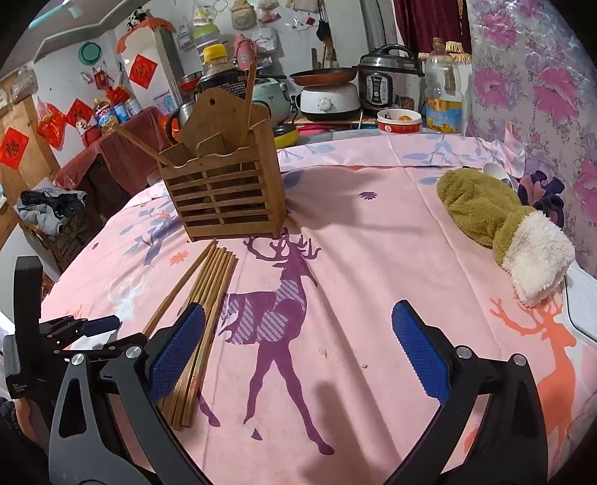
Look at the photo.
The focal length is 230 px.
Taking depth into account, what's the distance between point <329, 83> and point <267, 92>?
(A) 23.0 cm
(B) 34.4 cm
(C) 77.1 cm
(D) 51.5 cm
(A) 23.0 cm
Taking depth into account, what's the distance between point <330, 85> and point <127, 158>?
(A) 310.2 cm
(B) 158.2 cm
(B) 158.2 cm
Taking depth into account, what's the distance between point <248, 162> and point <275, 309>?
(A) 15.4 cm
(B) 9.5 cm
(A) 15.4 cm
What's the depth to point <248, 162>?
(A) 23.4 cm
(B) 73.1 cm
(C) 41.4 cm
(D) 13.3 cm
(A) 23.4 cm
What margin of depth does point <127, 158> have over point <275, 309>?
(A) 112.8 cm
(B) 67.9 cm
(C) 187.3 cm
(A) 112.8 cm
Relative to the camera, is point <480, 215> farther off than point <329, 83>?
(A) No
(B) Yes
(A) No
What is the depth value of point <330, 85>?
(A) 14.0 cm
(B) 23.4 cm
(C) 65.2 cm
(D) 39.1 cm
(C) 65.2 cm
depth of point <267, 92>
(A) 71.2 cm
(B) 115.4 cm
(A) 71.2 cm
